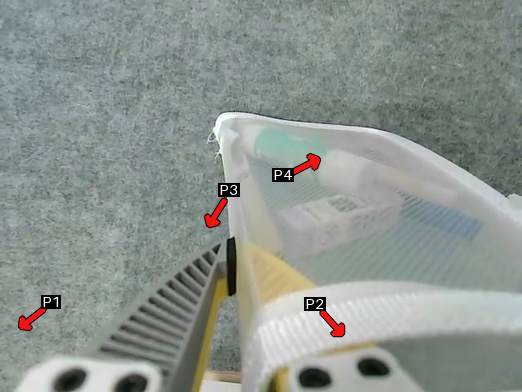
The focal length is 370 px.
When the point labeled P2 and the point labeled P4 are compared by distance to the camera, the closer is the point labeled P2.
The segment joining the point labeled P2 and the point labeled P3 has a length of 19.0 cm.
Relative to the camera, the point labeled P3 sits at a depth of 26.4 cm.
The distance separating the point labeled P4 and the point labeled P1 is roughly 22.9 cm.
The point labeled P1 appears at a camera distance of 25.4 cm.
